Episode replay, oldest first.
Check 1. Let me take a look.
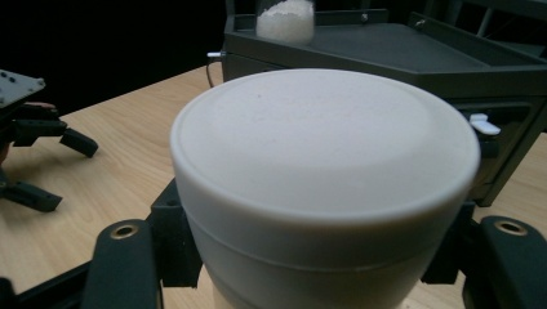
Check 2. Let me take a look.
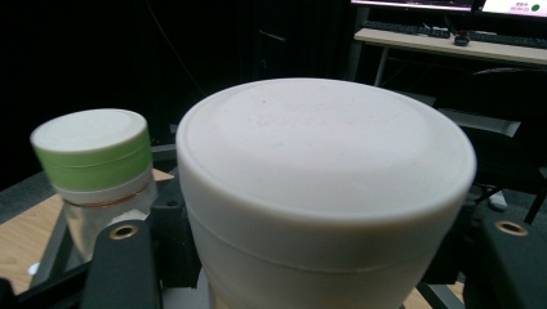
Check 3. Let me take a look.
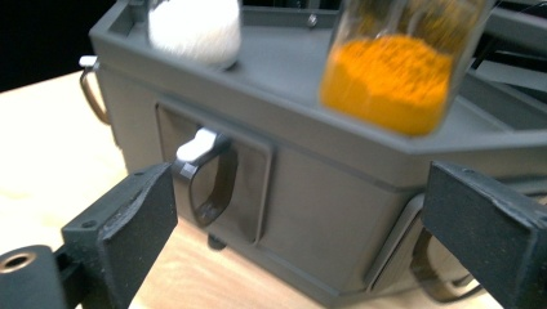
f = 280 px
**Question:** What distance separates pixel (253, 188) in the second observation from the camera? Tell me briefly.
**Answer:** Roughly 50 millimeters from the viewpoint.

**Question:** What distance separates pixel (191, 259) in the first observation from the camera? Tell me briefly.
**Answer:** Roughly 77 millimeters from the viewpoint.

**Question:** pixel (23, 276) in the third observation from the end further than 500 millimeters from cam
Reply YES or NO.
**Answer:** NO

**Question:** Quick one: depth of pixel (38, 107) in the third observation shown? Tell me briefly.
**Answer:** Maybe 340 millimeters.

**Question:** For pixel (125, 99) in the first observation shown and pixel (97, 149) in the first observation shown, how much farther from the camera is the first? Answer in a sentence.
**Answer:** It's 116 millimeters farther away.

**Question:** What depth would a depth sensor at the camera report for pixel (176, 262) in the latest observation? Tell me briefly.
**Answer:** Depth: 204 millimeters.

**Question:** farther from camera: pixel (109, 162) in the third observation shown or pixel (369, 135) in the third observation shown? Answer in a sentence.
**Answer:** Pixel (109, 162) in the third observation shown is further away.

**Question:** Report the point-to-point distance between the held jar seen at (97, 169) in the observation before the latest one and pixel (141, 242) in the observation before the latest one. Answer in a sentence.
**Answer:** It's about 91 millimeters.

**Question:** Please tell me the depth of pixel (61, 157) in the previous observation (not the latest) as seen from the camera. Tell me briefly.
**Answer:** Roughly 129 millimeters from the viewpoint.

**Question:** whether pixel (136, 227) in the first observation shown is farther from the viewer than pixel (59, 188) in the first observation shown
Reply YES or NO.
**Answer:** NO

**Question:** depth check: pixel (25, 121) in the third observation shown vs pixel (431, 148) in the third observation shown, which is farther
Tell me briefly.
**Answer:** Pixel (25, 121) in the third observation shown, by depth.

